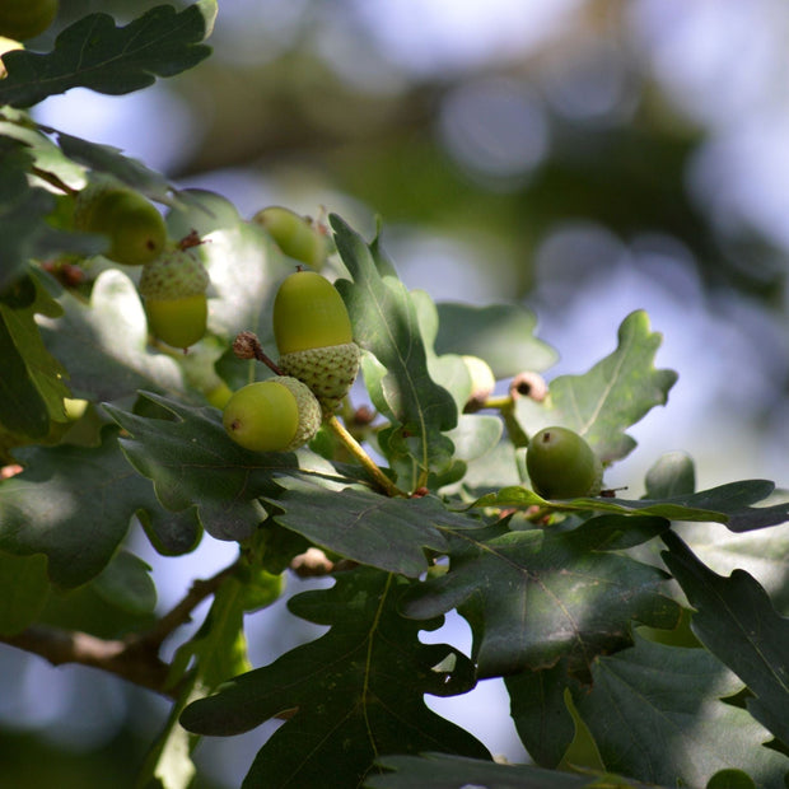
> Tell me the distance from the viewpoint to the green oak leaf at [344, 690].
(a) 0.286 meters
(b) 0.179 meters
a
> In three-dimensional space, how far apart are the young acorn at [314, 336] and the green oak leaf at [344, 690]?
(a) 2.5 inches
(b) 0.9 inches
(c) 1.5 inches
a
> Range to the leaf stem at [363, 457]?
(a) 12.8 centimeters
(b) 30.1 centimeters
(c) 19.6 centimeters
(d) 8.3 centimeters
b
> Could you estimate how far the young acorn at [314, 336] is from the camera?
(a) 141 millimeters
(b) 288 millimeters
b
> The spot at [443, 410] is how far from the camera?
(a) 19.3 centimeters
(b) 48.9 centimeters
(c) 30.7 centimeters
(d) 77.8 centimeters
c
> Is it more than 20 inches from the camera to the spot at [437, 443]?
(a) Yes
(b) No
b
